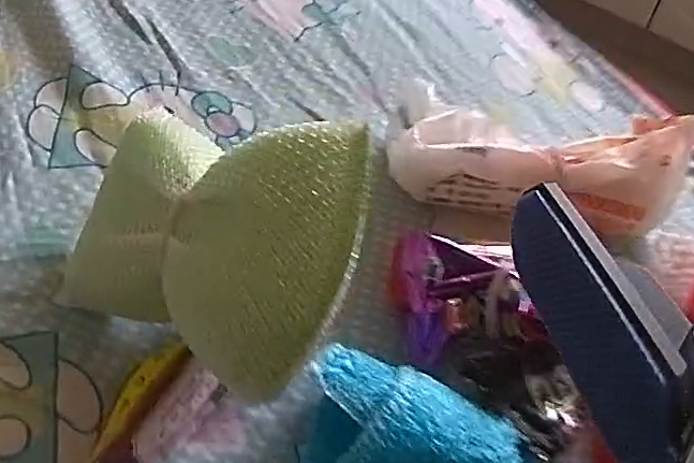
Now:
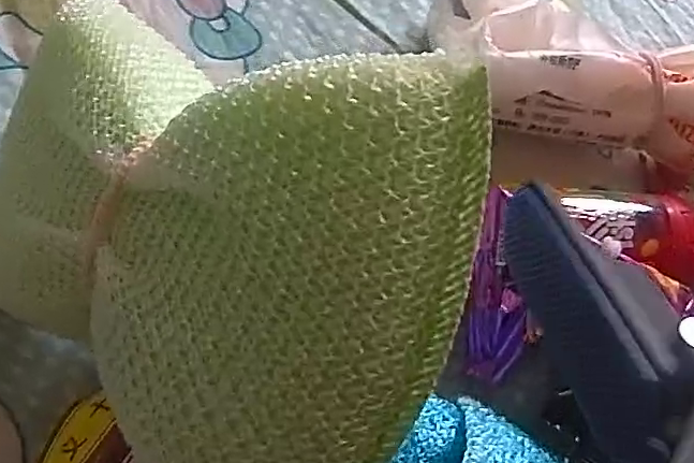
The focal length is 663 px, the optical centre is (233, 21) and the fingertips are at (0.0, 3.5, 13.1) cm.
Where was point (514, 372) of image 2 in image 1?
[444, 355]
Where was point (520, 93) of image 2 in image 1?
[444, 175]
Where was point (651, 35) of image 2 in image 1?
[572, 138]
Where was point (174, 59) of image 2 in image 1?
[208, 143]
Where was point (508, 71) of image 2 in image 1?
[431, 157]
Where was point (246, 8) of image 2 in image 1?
[254, 128]
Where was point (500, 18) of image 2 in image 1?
[427, 123]
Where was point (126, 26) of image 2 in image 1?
[178, 125]
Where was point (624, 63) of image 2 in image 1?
[528, 152]
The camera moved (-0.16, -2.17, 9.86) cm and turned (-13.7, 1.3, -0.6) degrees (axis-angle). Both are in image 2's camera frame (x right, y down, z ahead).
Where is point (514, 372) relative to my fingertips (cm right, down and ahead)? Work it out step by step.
Match in image 1: (444, 355)
Lens distortion: large, but it has little effect on this depth
Corrected for the turn = (444, 355) rotated by (13.7, -1.3, 0.6) degrees = (408, 175)
Parallax in y = 175 - 372 = -197 px
Pixels from centre = 175 - 21 = 154 px
Depth = (focal length * move down - pixels from centre * move ahead) / parallax = (663 * (-2.17) - 154 * 9.86) / (-197) = (-1438.71 - 1518.44) / (-197) = -2957.15 / (-197) = 15.0 cm
Right of the camera: about 7.6 cm
Down from the camera: about 9.5 cm
From the fingertips = (right, down, depth) - fingertips = (7.6, 9.5, 15.0) - (0.0, 3.5, 13.1) = (7.6, 6.0, 1.9) cm
Between the fingers? no
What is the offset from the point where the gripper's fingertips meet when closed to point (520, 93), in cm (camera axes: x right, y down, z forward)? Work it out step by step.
Match in image 1: (444, 175)
Lens distortion: large, but it has little effect on this depth
Corrected for the turn = (444, 175) rotated by (13.7, -1.3, 0.6) degrees = (421, 15)
Parallax in x = 421 - 520 = -99 px
Pixels from centre = 421 - 233 = 188 px
Depth = (focal length * move right - pixels from centre * move ahead) / parallax = (663 * (-0.16) - 188 * 9.86) / (-99) = (-106.08 - 1853.68) / (-99) = -1959.76 / (-99) = 19.8 cm
Right of the camera: about 9.2 cm
Down from the camera: about 2.3 cm
From the fingertips = (right, down, depth) - fingertips = (9.2, 2.3, 19.8) - (0.0, 3.5, 13.1) = (9.2, -1.2, 6.7) cm
Between the fingers? no
